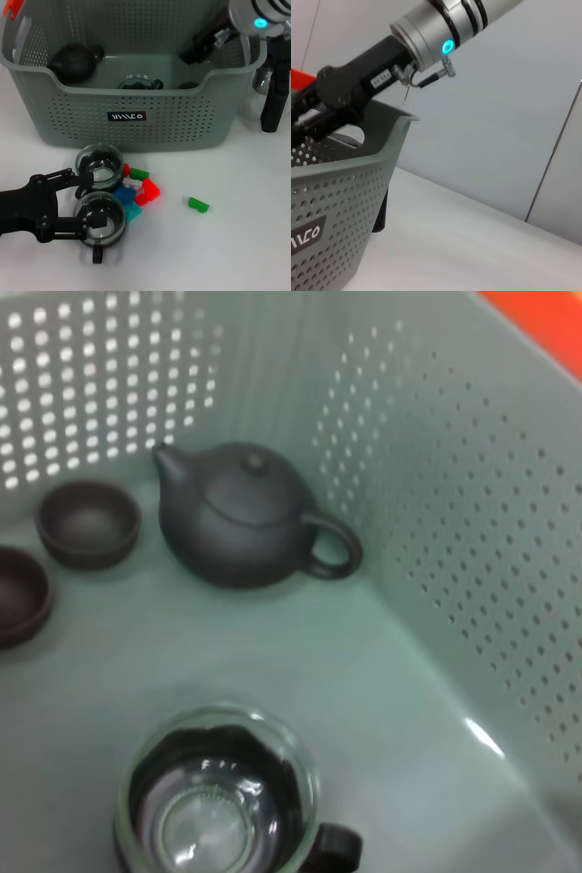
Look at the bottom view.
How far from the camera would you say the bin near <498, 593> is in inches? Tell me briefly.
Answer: Relative to the camera, the bin near <498, 593> sits at a depth of 12.8 inches.
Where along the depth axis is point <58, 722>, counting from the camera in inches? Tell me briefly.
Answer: The camera sees point <58, 722> at a depth of 12.8 inches.
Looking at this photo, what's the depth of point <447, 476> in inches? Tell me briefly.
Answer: The z-distance from the camera to point <447, 476> is 12.8 inches.
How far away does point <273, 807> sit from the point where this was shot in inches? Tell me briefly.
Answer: The distance between the lens and point <273, 807> is 11.6 inches.
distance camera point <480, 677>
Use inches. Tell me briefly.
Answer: The range from the camera to point <480, 677> is 14.0 inches.
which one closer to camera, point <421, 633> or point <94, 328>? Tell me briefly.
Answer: Measured from the camera, the closer of point <421, 633> and point <94, 328> is point <94, 328>.
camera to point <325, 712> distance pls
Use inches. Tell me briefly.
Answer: From the viewpoint of this photo, point <325, 712> is 14.0 inches away.
